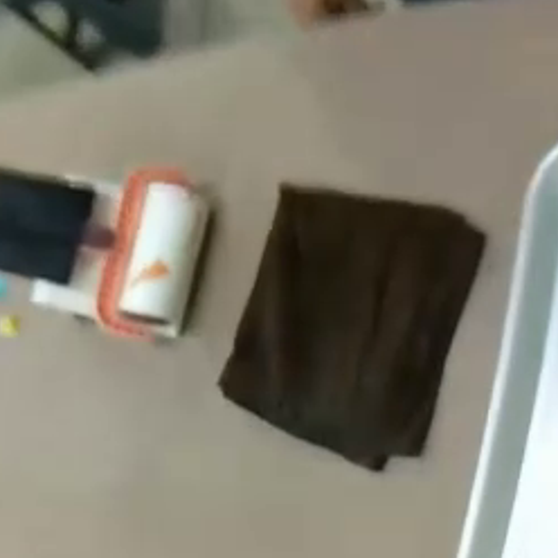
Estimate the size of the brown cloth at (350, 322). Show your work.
Real size ≈ 16.6 cm
Edge pixels: (312, 442), (390, 200)
Size in the image = √((390 - 312)² + (442 - 200)²) = 254 px
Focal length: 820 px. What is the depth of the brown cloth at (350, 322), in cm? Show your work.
Distance from the camera = focal length · real size / size in the image = 820 · 16.6 / 254 = 53.6 cm
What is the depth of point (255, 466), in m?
0.56
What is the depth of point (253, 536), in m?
0.55
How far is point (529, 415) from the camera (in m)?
0.44
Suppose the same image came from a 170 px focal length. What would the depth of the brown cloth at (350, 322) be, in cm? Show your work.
Distance from the camera = focal length · real size / size in the image = 170 · 16.6 / 254 = 11.1 cm
